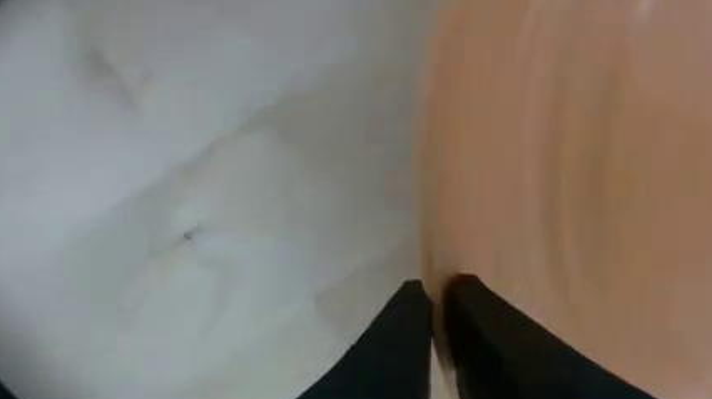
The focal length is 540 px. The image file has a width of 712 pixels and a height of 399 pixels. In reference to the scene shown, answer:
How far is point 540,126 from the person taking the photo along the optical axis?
0.383ft

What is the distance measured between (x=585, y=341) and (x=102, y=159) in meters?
0.125

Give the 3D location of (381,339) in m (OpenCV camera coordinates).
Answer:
(0.004, 0.020, 0.077)

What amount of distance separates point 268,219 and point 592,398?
89 mm

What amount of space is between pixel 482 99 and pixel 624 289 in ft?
0.191

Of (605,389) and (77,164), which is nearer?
(605,389)

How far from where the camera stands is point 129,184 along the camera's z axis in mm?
133

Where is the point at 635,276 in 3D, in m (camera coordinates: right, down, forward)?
(0.067, 0.018, 0.125)

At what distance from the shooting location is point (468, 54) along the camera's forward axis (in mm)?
114

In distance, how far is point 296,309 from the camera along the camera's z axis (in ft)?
0.452

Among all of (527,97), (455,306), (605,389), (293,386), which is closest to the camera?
(605,389)

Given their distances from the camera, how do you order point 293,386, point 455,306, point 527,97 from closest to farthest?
point 455,306 → point 527,97 → point 293,386

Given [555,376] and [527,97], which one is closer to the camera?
[555,376]

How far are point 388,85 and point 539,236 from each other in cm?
4.9

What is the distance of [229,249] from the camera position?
135mm

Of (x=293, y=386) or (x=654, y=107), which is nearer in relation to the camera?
(x=654, y=107)

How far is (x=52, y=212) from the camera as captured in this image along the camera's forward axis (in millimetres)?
138

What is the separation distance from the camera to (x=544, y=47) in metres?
0.112

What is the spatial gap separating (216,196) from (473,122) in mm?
63

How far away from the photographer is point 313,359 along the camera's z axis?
14.2 centimetres

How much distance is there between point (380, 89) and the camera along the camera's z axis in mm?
120

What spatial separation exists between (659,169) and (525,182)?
30 mm

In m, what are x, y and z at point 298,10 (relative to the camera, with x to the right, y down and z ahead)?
(-0.012, -0.040, 0.117)
